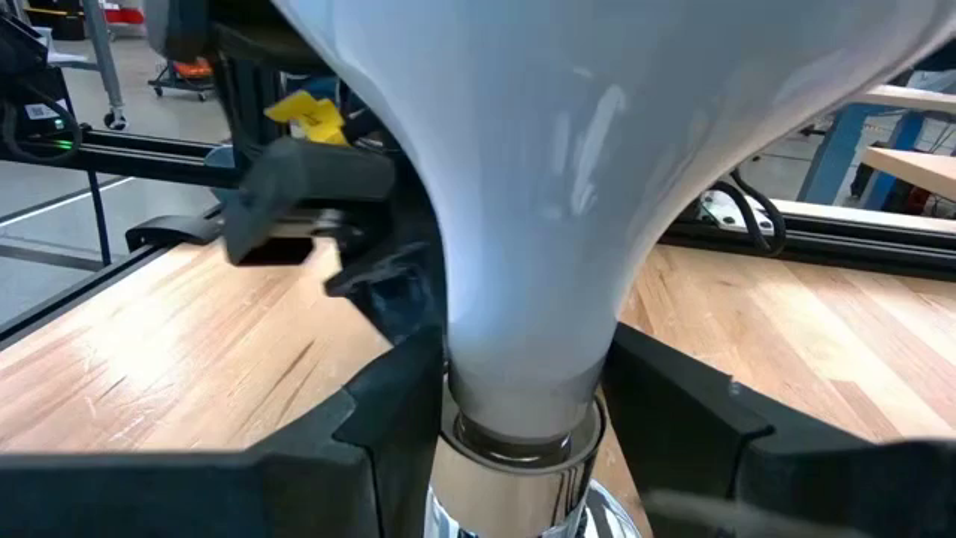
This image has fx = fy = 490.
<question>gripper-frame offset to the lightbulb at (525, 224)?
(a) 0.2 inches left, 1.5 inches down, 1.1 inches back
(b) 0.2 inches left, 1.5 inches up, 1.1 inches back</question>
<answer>b</answer>
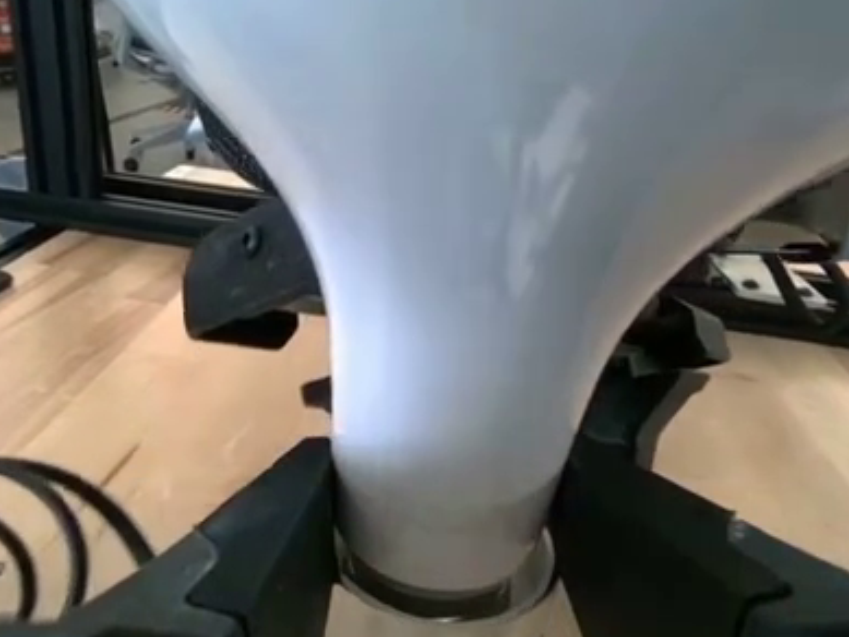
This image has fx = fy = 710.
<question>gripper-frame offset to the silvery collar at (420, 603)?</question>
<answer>0.2 inches left, 0.4 inches down, 0.7 inches back.</answer>
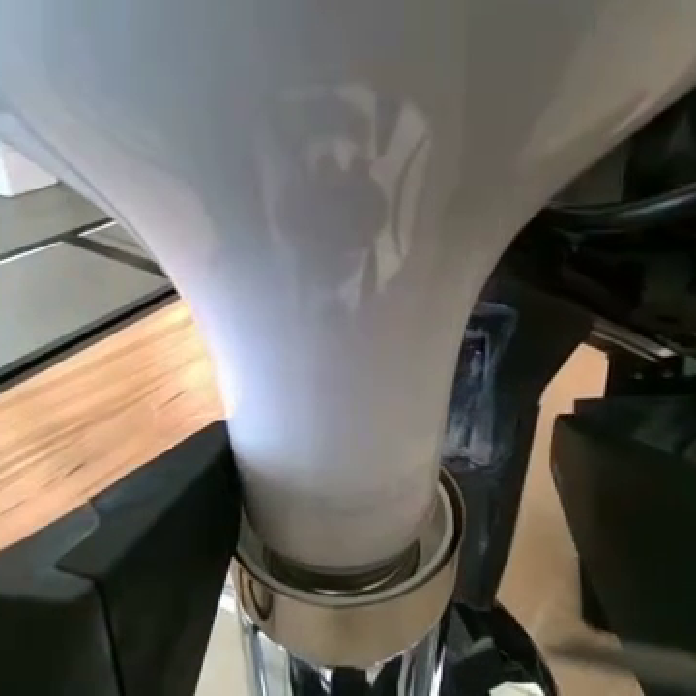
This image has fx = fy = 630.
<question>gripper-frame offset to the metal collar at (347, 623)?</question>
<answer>0.4 inches left, 0.6 inches down, 0.9 inches back.</answer>
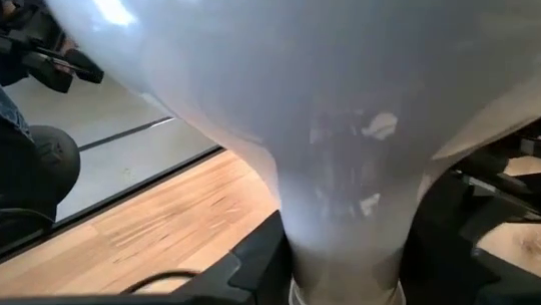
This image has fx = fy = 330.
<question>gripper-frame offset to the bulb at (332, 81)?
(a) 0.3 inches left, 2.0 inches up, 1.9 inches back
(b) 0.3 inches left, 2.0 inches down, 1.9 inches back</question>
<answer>a</answer>
